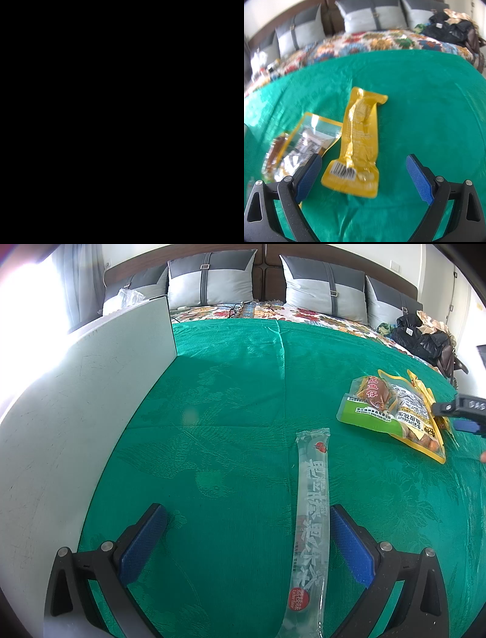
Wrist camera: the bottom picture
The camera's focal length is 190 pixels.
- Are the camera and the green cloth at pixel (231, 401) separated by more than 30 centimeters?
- no
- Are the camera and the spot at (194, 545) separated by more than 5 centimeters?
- yes
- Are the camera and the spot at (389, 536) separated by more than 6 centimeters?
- yes
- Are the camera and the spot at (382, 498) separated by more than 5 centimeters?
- yes
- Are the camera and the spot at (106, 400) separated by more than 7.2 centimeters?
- yes
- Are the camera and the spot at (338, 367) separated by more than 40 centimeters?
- no
